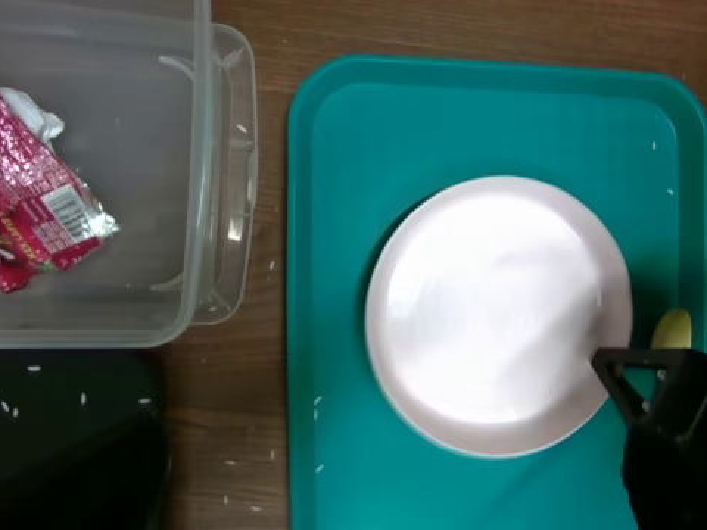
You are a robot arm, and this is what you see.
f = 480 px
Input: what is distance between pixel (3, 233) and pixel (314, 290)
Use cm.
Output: I get 17.2cm.
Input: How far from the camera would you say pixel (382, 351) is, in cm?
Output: The camera is 31.2cm from pixel (382, 351).
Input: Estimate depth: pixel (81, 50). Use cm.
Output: 31.0cm from the camera.
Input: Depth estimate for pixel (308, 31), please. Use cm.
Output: Pixel (308, 31) sits about 32.1cm away.
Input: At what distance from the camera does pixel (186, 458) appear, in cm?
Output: It's roughly 31.6cm from the lens.
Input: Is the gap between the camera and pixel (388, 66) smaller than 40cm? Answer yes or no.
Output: Yes.
